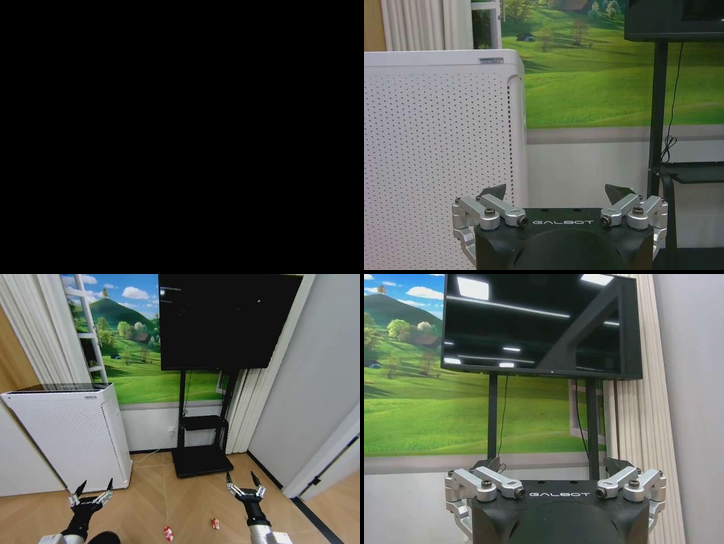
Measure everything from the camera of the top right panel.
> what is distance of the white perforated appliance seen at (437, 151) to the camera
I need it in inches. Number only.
25.7
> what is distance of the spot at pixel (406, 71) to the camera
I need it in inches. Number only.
24.3
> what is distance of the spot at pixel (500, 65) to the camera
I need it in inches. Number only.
24.2
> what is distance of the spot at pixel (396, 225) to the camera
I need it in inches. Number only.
27.2
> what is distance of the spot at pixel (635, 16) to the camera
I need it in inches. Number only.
32.5
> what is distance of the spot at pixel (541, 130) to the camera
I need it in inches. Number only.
45.7
